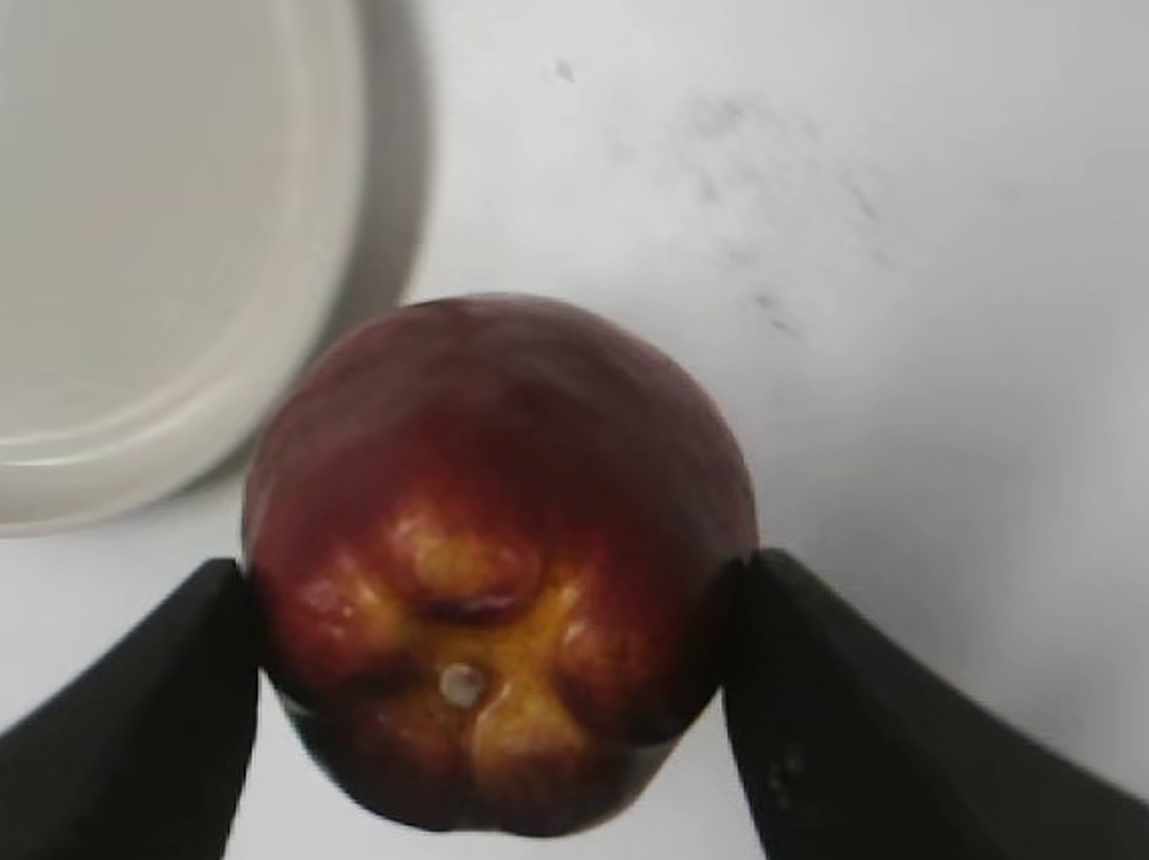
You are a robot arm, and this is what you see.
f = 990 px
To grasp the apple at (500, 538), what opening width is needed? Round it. 6 centimeters.
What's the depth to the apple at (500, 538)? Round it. 10 centimeters.
